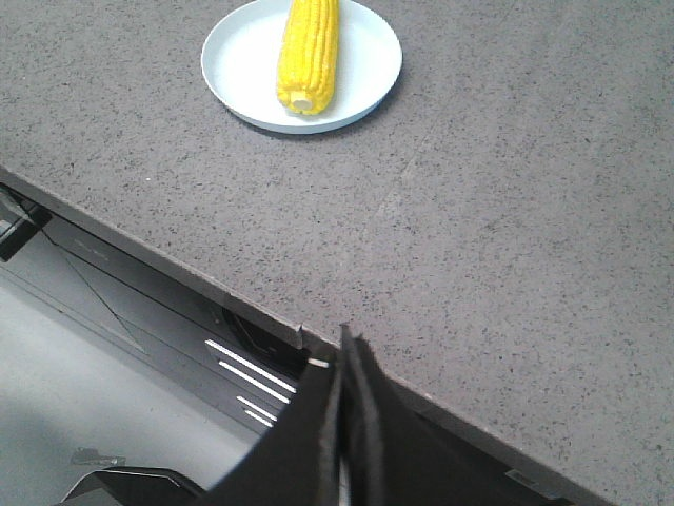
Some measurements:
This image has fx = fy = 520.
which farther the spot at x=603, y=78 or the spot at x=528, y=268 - The spot at x=603, y=78.
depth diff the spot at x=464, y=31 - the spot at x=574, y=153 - 9 centimeters.
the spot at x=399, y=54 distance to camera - 48 centimeters.
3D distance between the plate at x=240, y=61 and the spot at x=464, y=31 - 23 centimeters.
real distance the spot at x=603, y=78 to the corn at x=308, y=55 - 28 centimeters.
